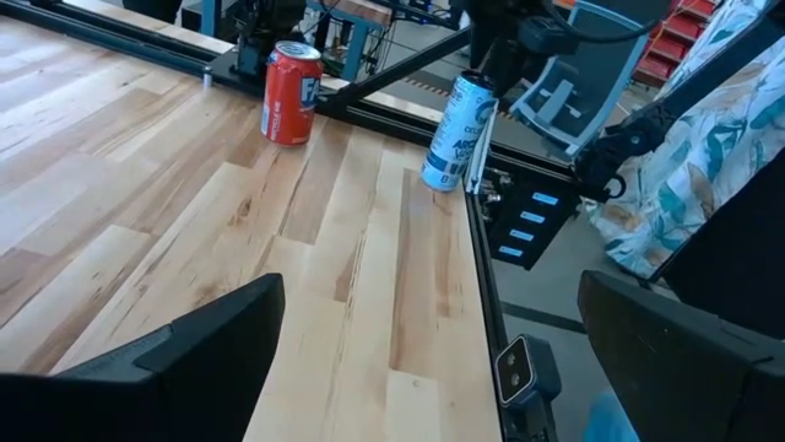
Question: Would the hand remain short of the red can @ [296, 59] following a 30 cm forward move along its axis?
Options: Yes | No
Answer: Yes

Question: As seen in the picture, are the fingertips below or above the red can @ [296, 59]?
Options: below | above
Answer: below

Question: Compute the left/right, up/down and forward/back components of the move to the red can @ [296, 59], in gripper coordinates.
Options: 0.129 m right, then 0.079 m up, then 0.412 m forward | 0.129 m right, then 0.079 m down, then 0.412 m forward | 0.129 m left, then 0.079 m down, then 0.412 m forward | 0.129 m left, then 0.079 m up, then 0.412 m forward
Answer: 0.129 m left, then 0.079 m up, then 0.412 m forward

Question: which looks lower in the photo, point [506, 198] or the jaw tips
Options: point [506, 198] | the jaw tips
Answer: the jaw tips

